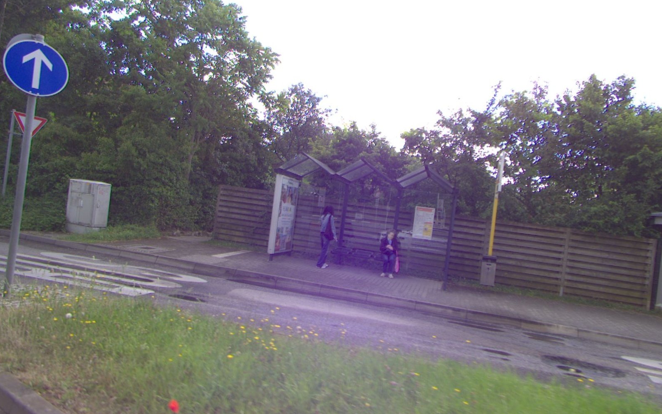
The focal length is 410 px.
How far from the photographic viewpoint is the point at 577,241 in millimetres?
10595

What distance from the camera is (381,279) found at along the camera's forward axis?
10.1 metres

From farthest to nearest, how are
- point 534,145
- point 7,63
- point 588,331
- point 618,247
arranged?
1. point 7,63
2. point 534,145
3. point 618,247
4. point 588,331

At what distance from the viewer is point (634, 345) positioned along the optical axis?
6934 mm

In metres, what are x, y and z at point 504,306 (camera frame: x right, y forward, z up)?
(3.67, 8.43, -2.02)

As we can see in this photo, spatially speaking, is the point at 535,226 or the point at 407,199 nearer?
the point at 535,226

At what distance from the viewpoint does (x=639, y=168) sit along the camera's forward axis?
1082 cm

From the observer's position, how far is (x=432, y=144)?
12764mm

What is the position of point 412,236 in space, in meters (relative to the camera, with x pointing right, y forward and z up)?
(2.21, 10.96, -0.78)

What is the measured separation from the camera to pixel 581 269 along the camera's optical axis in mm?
10520

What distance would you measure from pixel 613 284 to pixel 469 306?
16.8ft

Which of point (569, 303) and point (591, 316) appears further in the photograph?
point (569, 303)

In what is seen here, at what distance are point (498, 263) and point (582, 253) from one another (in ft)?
7.11

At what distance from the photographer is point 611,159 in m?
11.8

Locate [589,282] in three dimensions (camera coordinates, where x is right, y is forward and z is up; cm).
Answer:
(687, 1041, -191)

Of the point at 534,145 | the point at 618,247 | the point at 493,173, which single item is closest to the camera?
the point at 618,247

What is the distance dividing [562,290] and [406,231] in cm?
445

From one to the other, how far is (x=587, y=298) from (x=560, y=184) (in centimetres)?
478

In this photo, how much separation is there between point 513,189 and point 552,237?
5.38ft

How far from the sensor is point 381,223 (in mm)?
11854

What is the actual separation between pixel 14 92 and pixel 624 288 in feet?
62.7

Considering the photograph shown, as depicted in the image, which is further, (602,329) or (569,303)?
(569,303)

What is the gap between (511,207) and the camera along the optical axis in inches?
446
